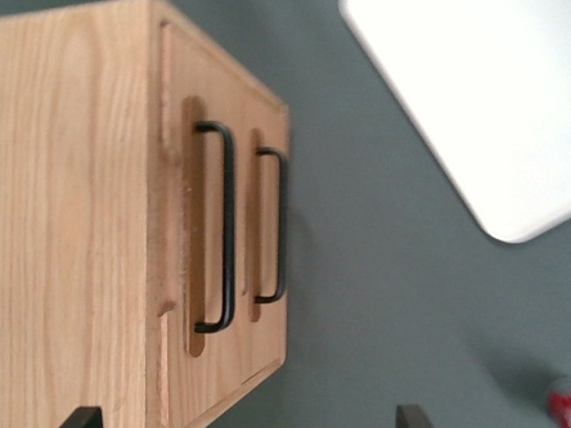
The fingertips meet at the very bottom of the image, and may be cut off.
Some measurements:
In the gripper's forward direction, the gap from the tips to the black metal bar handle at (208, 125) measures 251 mm.
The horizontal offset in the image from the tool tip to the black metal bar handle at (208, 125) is 44 mm left.
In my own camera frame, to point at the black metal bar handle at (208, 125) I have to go up.
